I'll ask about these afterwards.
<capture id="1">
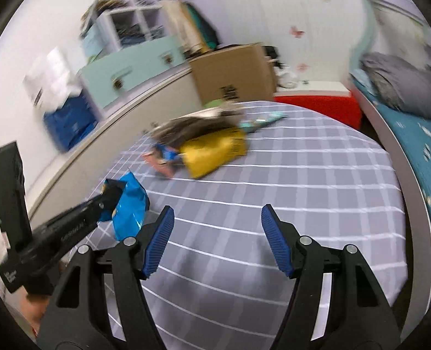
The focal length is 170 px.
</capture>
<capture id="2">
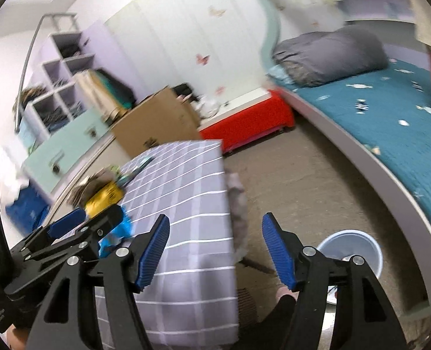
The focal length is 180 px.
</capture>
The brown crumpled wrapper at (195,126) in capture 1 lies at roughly 23.3cm from the camera.
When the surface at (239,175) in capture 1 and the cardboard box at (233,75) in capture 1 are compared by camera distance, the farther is the cardboard box at (233,75) in capture 1.
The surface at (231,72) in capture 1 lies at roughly 87.5cm from the camera.
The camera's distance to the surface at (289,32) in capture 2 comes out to 119.9cm.
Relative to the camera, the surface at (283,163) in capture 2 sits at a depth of 124.7cm.
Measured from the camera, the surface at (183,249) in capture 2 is 17.7cm away.
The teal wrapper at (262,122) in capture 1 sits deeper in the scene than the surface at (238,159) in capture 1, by 4.1cm.
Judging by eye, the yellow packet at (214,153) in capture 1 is 23.0cm from the camera.
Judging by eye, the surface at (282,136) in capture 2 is 148.8cm from the camera.
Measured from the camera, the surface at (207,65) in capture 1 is 88.8cm away.
